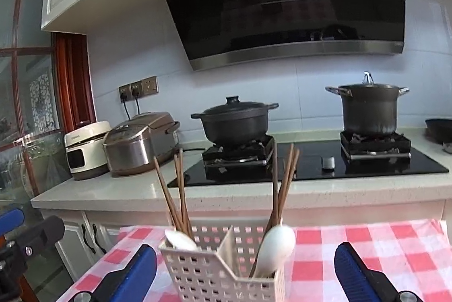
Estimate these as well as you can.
the white spoon at (277, 247) span across (inches) = 1.3
distance from camera to the white perforated basket (inches) = 12.0
